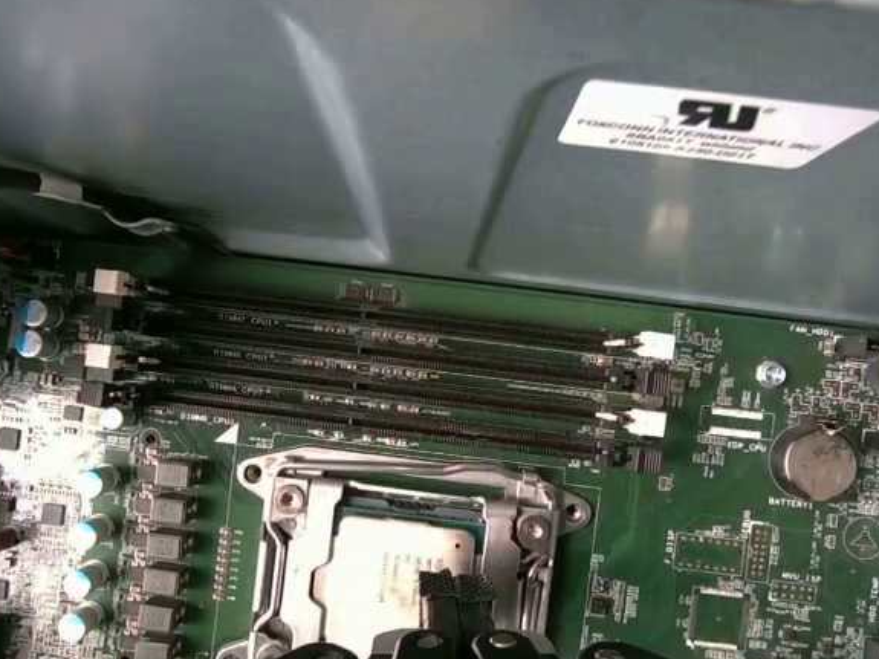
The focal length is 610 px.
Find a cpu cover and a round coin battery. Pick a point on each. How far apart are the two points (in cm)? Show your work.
Cpu cover: at (520, 525), depth ~ 16.9 cm
Round coin battery: at (814, 460), depth ~ 16.8 cm
Offset across the image ~ 8.4 cm
Depth offset = 16.9 - 16.8 = 0.1 cm
Total distance = sqrt(offset across the image**2 + depth offset**2) = sqrt(8.4**2 + 0.1**2) = 8.4 cm
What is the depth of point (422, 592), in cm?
15.3
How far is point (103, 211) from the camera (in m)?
0.151
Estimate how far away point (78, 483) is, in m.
0.171
